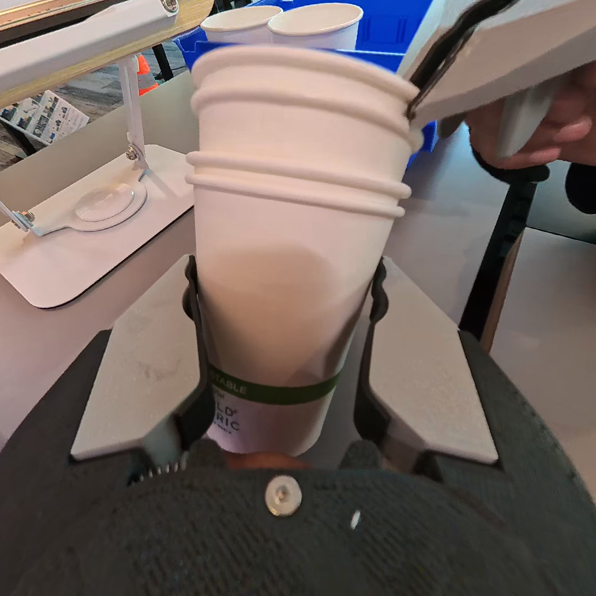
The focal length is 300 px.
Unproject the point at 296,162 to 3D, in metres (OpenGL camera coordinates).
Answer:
(-0.001, 0.038, -0.083)

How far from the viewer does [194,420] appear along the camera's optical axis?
0.072 metres

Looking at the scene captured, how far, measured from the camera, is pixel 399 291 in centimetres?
10.6

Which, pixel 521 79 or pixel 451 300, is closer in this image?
pixel 521 79

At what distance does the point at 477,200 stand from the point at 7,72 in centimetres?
34.5

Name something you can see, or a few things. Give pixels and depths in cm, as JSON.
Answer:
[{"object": "blue bin", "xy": [387, 22], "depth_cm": 37.1}, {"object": "white document stand", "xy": [80, 234], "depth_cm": 29.3}]

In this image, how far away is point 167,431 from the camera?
6.5 centimetres

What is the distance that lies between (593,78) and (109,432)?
186 millimetres

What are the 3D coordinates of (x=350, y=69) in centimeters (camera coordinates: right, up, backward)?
(1.4, 6.0, -7.7)

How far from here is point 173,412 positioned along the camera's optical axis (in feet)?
0.218

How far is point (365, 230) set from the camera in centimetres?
9.9

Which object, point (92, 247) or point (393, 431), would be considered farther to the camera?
point (92, 247)

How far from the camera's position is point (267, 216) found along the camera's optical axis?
0.090 m

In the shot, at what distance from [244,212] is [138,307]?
0.147 feet

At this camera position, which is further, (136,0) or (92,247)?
(92,247)

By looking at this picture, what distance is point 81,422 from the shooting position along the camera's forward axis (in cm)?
6.4

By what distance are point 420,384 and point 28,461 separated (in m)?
0.083

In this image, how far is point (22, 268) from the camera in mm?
272
